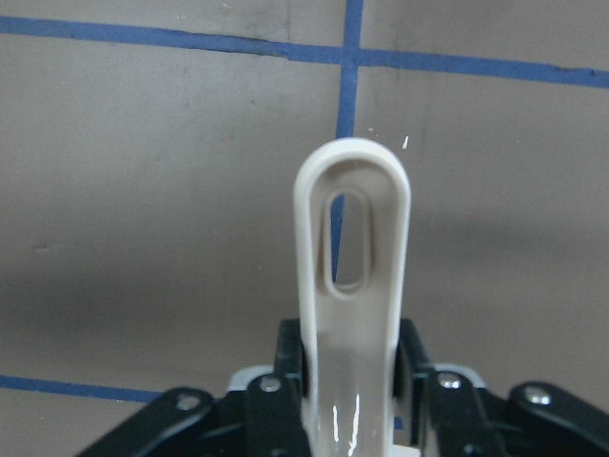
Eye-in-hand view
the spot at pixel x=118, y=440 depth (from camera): 4 inches.
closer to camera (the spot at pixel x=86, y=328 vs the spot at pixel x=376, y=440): The spot at pixel x=376, y=440.
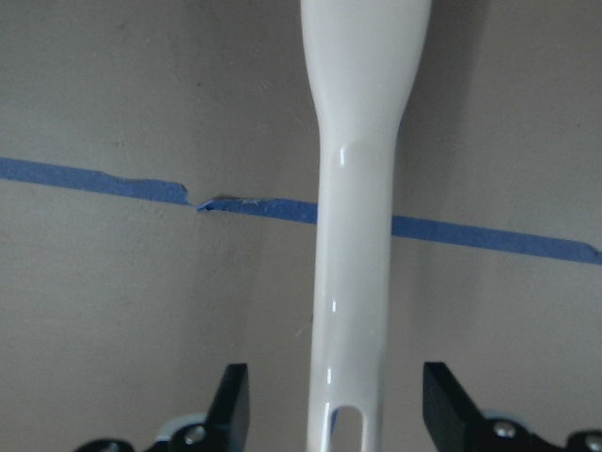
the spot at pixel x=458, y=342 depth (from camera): 9 inches.
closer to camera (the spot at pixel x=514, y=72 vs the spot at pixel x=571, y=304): The spot at pixel x=514, y=72.
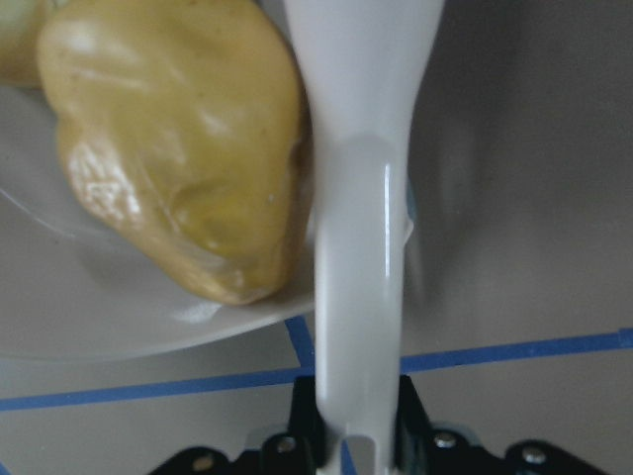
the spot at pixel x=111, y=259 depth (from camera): 8 inches.
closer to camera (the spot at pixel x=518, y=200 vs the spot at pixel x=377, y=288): The spot at pixel x=377, y=288.
